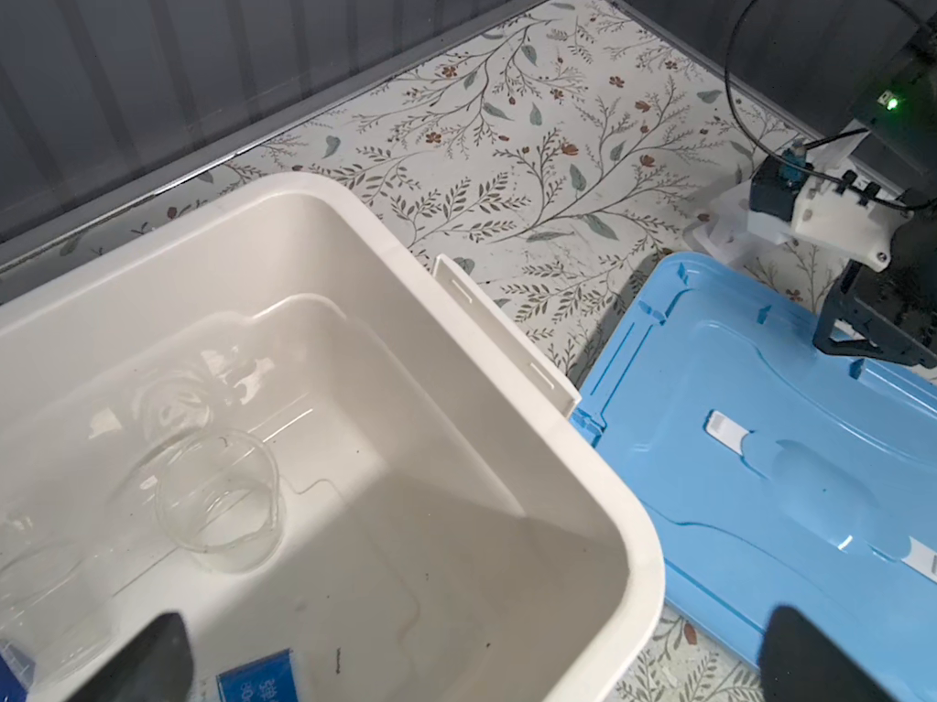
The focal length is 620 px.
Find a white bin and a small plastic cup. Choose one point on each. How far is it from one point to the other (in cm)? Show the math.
White bin: pixel (457, 584), depth ~ 35.9 cm
Small plastic cup: pixel (219, 496), depth ~ 37.0 cm
Difference across the image ~ 15.0 cm
Depth difference = 37.0 - 35.9 = 1.1 cm
Distance = sqrt(difference across the image**2 + depth difference**2) = sqrt(15.0**2 + 1.1**2) = 15.0 cm
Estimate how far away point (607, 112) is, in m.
0.613
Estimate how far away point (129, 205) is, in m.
0.493
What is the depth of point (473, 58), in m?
0.635
